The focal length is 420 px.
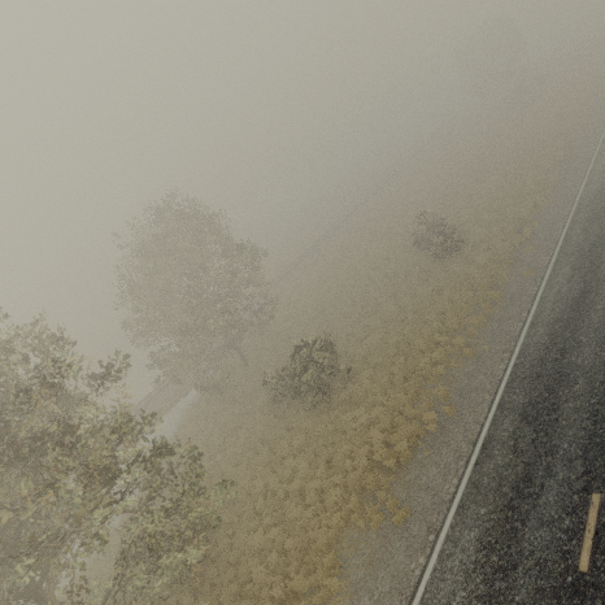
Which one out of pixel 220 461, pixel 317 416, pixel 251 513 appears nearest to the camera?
pixel 251 513

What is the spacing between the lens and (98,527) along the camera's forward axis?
10.4m

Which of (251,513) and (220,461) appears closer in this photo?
(251,513)

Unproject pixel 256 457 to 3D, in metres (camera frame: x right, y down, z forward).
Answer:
(-2.47, 8.22, 21.43)

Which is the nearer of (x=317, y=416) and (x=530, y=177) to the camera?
(x=317, y=416)

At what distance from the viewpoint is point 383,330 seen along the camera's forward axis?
25521mm

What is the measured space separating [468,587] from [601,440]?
5.89m

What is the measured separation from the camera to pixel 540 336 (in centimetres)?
1803

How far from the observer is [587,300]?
725 inches

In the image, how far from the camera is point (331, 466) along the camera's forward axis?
60.2 feet

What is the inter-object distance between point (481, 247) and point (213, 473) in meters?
22.5

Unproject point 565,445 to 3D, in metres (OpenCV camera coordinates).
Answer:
(8.09, 4.47, 13.12)

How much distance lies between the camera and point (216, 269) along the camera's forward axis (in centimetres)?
2805

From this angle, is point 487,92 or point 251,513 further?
point 487,92

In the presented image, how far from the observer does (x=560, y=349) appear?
16762mm

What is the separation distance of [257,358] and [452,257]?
16.1 m

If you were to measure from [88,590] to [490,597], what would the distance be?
416 inches

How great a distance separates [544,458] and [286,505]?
9.86m

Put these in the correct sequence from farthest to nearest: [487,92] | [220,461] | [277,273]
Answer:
[487,92] → [277,273] → [220,461]

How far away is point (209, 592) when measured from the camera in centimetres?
1538

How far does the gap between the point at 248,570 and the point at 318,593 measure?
138 inches
